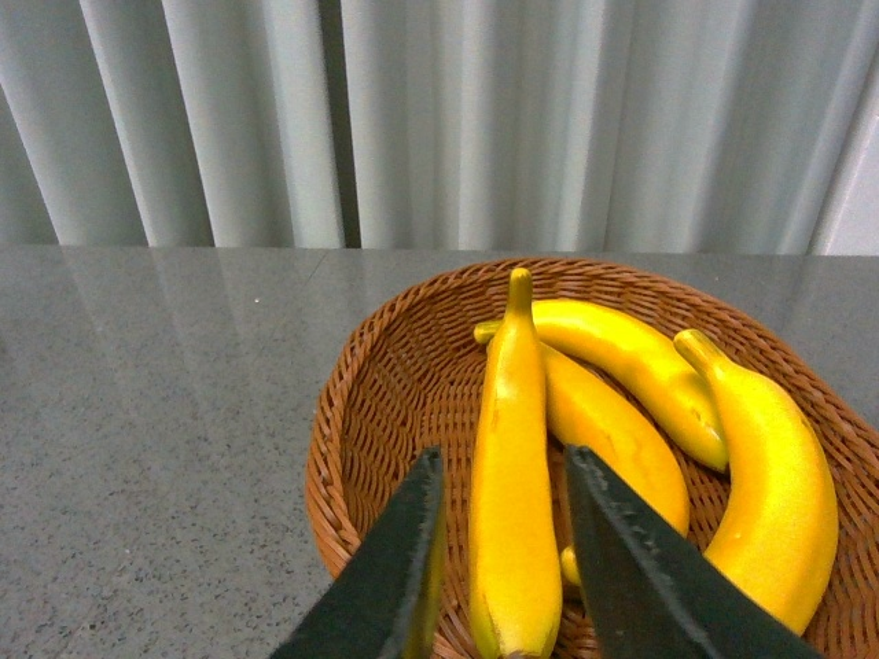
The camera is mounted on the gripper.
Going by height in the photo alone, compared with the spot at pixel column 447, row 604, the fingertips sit higher.
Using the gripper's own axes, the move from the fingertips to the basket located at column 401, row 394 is 0.033 m to the left, 0.134 m down and 0.202 m forward.
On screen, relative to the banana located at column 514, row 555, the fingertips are higher.
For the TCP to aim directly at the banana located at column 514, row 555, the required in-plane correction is 0.020 m to the right and 0.106 m down.
